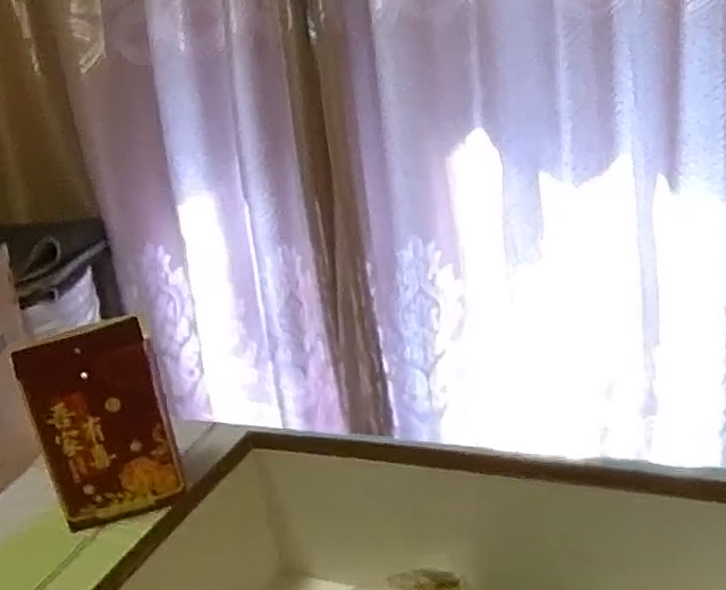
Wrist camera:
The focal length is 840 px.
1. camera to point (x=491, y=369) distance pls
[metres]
1.6 metres
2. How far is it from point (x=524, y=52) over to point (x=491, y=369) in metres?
0.6 metres
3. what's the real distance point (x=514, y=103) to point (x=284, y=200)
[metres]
0.5 metres
